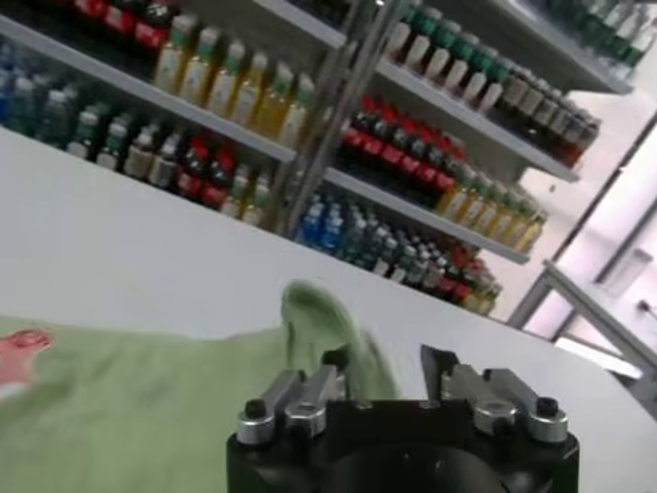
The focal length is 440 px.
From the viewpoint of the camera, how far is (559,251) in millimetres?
1532

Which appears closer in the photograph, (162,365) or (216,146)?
(162,365)

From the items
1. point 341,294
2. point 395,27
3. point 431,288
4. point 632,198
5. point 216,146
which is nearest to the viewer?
point 341,294

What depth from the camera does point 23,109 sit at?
120.3cm

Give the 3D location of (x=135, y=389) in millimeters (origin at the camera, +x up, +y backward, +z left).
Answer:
(-91, -288, 122)

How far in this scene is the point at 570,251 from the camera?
242.8 centimetres

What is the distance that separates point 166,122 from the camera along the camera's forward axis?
1.467m

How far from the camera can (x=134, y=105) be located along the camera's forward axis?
1437 mm

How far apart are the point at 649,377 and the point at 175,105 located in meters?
1.432

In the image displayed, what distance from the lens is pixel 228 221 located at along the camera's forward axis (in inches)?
21.81

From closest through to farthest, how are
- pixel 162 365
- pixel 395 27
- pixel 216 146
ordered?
pixel 162 365 → pixel 395 27 → pixel 216 146

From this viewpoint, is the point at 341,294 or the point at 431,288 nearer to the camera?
the point at 341,294

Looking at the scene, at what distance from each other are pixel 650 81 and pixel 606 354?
69.62 inches

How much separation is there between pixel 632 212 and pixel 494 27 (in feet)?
4.956

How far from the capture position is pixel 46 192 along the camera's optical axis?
42.9 centimetres

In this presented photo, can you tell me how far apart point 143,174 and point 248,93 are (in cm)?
38.3

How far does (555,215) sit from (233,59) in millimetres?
1284

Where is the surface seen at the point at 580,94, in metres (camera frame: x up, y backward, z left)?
(0.651, -1.818, -1.079)

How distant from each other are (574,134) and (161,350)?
160.7 cm

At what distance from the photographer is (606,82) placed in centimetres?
146.0

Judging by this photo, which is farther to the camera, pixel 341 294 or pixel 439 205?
pixel 439 205

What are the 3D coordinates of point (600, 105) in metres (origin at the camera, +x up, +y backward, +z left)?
(0.604, -1.807, -1.163)

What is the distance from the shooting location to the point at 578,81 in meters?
1.634
